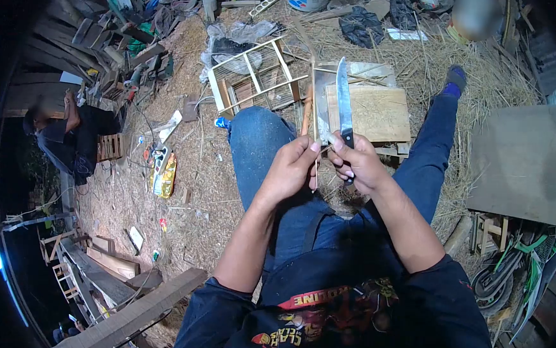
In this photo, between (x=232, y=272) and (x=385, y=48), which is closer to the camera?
(x=232, y=272)

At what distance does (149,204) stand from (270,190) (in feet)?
3.995

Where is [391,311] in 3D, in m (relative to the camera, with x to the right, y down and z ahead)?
(0.157, 0.191, 0.190)

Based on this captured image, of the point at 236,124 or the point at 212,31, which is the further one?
the point at 212,31

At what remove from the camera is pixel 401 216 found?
0.296 metres

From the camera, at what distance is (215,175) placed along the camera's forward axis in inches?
38.07

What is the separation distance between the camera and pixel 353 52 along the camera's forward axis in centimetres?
75.3

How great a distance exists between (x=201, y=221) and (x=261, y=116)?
81.7cm

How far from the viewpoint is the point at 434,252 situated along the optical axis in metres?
0.259

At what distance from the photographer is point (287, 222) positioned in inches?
16.08

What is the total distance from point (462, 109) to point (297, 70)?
0.853 metres

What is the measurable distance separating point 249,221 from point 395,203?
0.257m

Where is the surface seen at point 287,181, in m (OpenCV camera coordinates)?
(0.014, 0.012, 0.298)

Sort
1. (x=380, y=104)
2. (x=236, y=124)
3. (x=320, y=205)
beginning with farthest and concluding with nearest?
(x=380, y=104), (x=320, y=205), (x=236, y=124)

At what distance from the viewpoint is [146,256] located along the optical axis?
3.711 ft

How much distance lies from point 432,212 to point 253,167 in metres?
0.514

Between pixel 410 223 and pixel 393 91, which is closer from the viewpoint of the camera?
pixel 410 223

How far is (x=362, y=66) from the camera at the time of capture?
0.593 metres

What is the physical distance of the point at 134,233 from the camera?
46.83 inches

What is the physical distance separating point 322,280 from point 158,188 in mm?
1150

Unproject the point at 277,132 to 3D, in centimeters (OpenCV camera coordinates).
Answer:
(-0.2, -8.3, 38.2)

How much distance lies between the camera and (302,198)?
427mm

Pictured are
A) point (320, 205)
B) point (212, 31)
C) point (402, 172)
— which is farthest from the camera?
point (212, 31)
